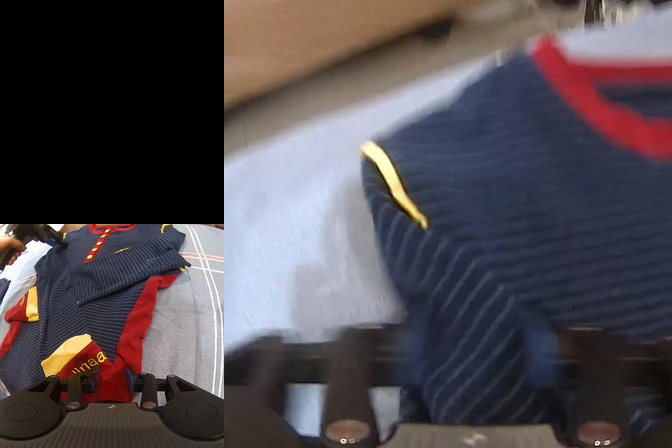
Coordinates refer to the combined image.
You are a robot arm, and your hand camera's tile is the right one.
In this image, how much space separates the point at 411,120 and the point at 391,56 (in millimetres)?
910

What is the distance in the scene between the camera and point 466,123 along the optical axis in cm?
19.4

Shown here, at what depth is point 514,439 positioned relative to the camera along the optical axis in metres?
0.06

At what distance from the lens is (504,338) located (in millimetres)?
143

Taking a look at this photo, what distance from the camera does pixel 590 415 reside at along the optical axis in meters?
0.07

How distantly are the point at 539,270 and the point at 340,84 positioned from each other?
0.98 metres

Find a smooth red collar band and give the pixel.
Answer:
[640,126]

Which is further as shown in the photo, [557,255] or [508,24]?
[508,24]

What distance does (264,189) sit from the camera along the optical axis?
22.3 cm

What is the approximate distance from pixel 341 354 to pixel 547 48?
17.7 cm

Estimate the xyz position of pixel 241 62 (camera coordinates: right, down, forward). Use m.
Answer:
(-0.453, -0.342, 0.799)

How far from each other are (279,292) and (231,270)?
0.03 metres

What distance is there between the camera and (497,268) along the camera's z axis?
6.39 inches

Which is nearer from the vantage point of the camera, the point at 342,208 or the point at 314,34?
the point at 342,208

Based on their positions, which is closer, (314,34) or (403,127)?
(403,127)

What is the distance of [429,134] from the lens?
0.19 meters

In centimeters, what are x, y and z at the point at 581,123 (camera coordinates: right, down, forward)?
(6.1, -4.6, 18.7)

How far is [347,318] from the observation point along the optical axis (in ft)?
0.62
